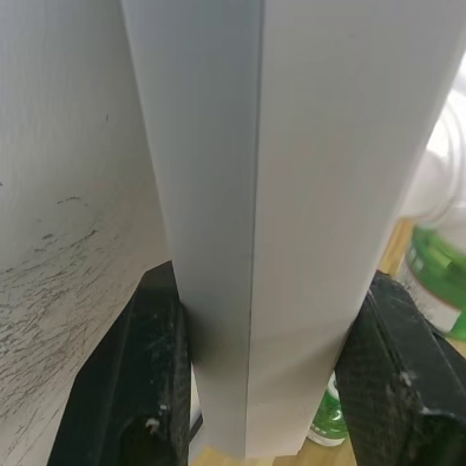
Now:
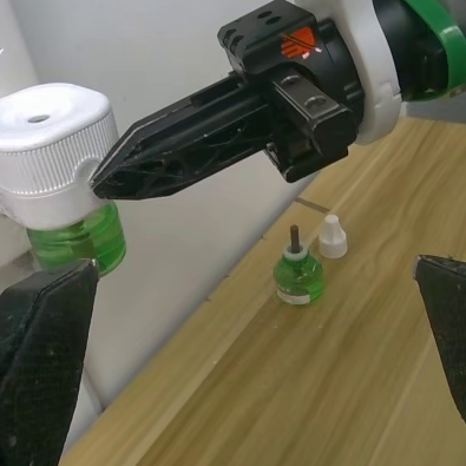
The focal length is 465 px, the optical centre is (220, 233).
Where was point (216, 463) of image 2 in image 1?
out of view
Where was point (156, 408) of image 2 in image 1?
out of view
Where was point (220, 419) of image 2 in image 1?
out of view
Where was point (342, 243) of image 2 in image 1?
hidden
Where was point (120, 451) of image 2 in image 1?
out of view
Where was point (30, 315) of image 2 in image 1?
on the gripper
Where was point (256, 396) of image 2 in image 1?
out of view
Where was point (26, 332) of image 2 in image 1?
on the gripper
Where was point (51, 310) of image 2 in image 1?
on the gripper
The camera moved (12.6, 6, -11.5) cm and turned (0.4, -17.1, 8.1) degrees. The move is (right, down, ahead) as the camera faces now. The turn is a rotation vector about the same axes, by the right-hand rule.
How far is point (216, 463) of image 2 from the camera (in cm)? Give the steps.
Same point in image 1: out of view, so can't triangulate
Depth: about 33.9 cm
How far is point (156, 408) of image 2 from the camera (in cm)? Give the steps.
Same point in image 1: out of view, so can't triangulate
Depth: about 38.4 cm
